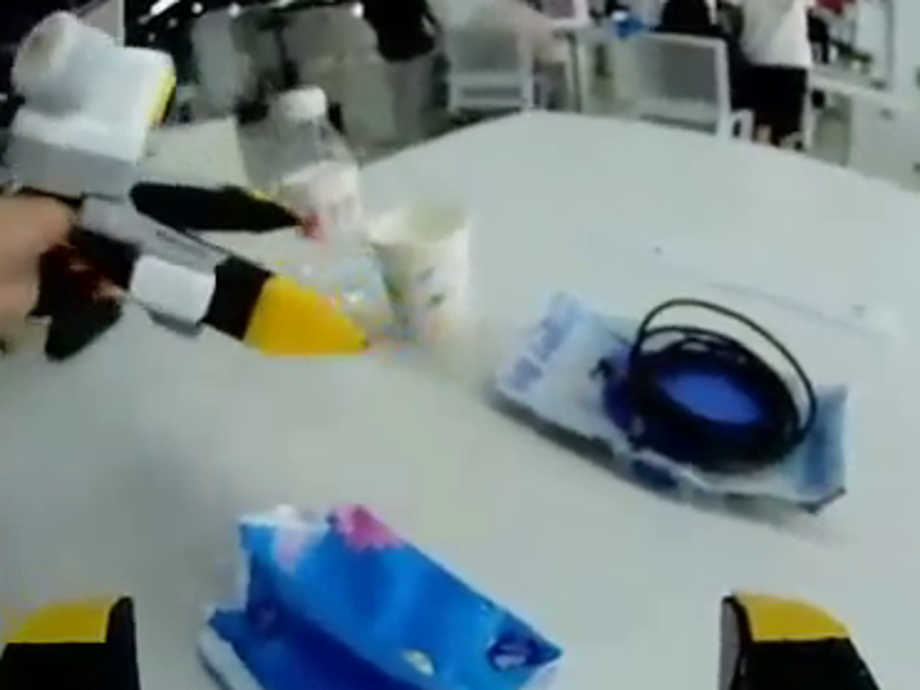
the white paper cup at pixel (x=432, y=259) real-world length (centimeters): 10.0
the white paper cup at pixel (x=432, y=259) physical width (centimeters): 5.7
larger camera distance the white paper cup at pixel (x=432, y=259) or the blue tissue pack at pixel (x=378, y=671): white paper cup
